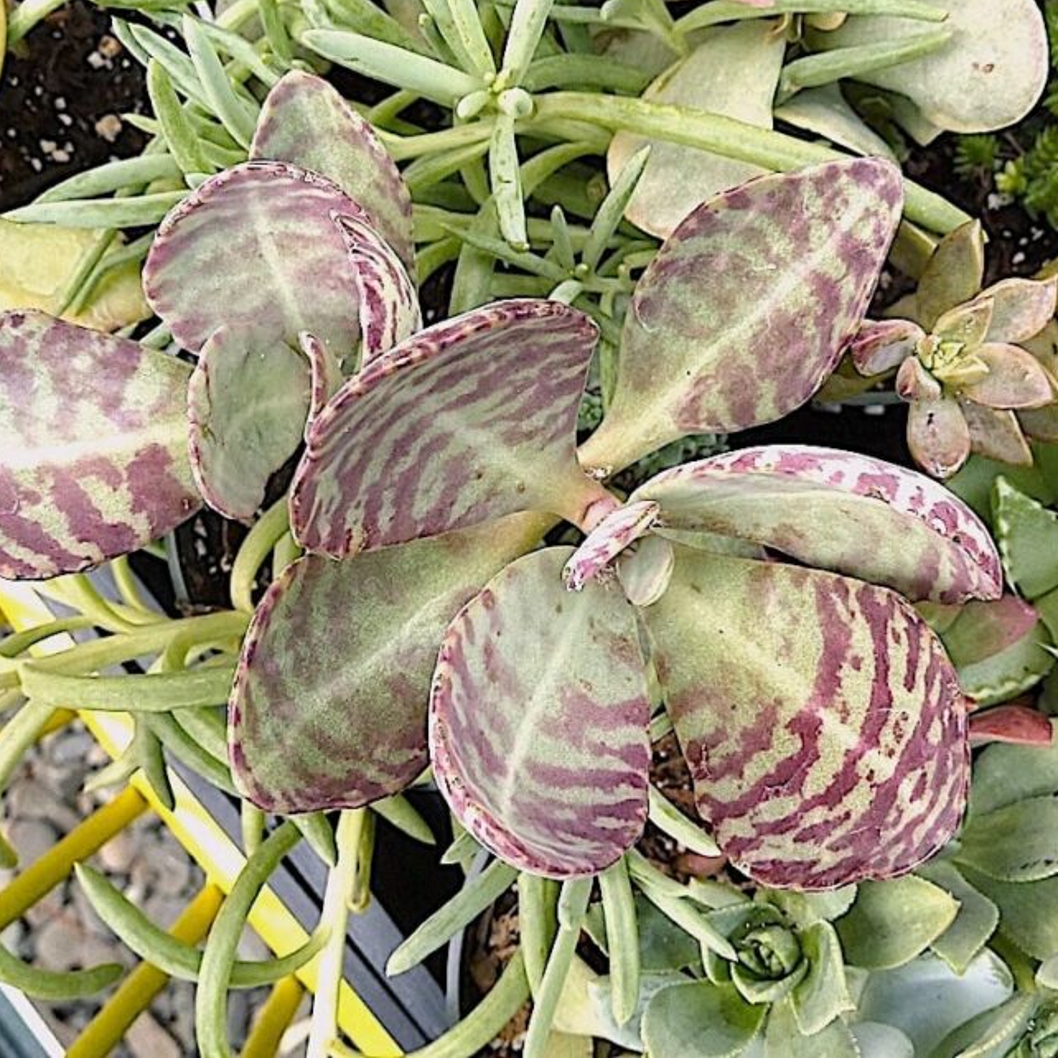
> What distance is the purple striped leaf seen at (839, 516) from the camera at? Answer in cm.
39.0
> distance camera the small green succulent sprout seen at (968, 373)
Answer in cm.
43.7
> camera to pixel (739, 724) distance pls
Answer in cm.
40.4
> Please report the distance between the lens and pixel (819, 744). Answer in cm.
39.9
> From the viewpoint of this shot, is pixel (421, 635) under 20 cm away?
no
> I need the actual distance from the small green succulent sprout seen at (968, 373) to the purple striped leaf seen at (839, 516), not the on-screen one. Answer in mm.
63
